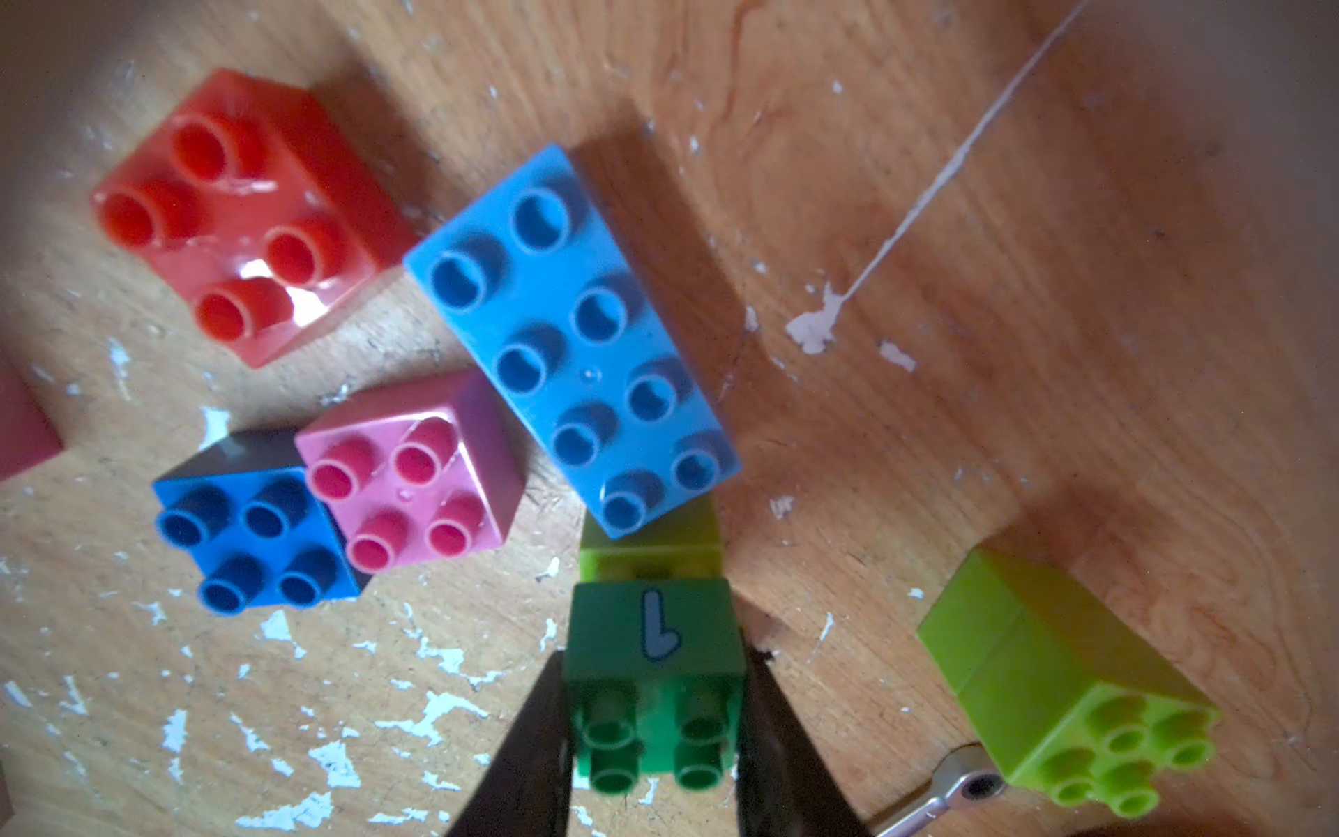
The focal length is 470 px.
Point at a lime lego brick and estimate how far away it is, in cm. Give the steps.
Position in the image: (676, 547)
Endpoints: (580, 540), (720, 536)
Size in the image = sqrt((720 - 580)**2 + (540 - 536)**2) = 140 px
Real size ~ 3.0 cm
Depth = focal length * real size / size in the image = 470 * 3.0 / 140 = 10.1 cm
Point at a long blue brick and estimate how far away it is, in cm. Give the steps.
Position in the image: (523, 271)
Endpoints: (478, 200), (695, 495)
Size in the image = sqrt((695 - 478)**2 + (495 - 200)**2) = 366 px
Real size ~ 6.0 cm
Depth = focal length * real size / size in the image = 470 * 6.0 / 366 = 7.7 cm
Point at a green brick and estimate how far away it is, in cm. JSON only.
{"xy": [1085, 713], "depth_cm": 9.5}
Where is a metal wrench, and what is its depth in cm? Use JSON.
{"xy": [964, 782], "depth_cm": 15.4}
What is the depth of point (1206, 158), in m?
0.091
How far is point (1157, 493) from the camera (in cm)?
12.0
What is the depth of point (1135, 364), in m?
0.107
